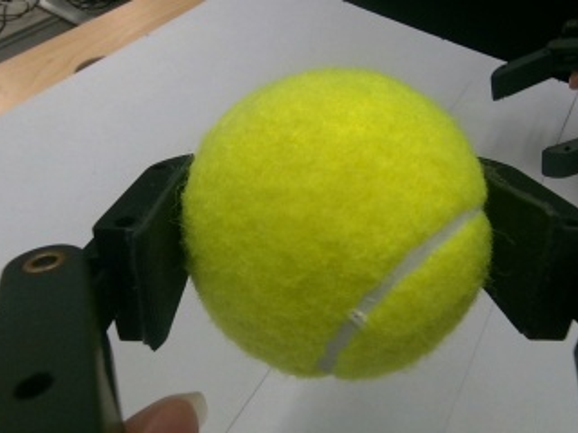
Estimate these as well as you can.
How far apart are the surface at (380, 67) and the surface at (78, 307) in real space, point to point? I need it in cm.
38.6
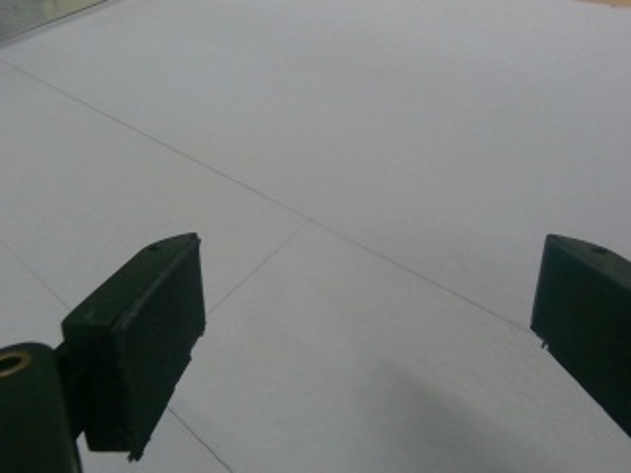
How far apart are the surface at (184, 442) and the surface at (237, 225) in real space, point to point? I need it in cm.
9.3
